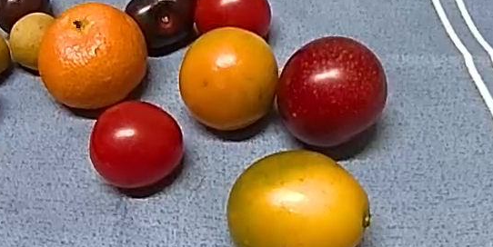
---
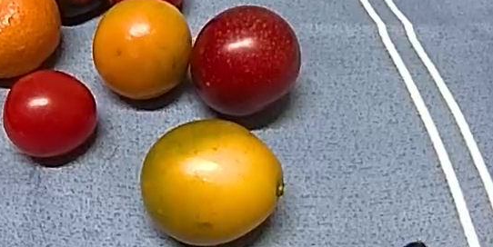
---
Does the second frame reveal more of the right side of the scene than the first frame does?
yes
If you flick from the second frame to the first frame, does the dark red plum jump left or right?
right
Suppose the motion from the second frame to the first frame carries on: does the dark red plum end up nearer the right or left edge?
right
